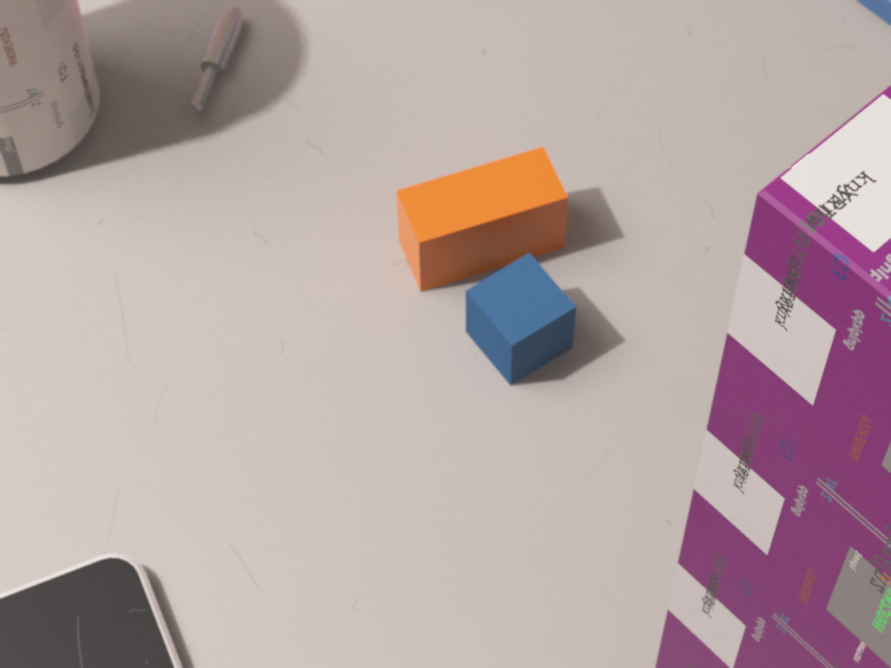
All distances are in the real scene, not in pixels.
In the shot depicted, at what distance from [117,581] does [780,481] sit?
0.264m

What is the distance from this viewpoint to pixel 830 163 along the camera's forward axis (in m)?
0.308

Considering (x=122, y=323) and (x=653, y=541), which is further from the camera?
(x=122, y=323)

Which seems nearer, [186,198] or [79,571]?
[79,571]

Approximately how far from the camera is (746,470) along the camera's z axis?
369mm

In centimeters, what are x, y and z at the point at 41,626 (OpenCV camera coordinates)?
(-11.6, 8.4, 56.1)

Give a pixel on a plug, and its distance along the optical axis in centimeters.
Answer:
(217,54), 67.1 centimeters

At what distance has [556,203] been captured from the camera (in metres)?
0.615

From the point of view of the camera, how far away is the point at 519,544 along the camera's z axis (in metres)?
0.582

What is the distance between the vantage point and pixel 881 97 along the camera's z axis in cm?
31.5

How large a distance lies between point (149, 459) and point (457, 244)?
11.6 cm

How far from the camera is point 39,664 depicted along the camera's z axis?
0.555m

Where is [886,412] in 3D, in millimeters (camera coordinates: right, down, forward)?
(71, 13, 316)

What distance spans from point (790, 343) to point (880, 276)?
0.107 ft

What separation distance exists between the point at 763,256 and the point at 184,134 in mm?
378

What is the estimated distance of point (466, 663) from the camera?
56.3 cm

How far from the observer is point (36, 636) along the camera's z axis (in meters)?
0.559

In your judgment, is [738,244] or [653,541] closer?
[653,541]
